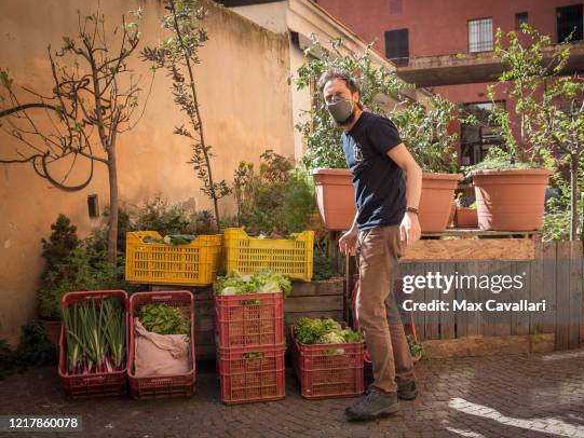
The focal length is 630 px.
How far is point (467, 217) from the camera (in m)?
6.961
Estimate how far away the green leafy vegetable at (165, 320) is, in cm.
485.2
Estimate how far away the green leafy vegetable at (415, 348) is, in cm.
518.8
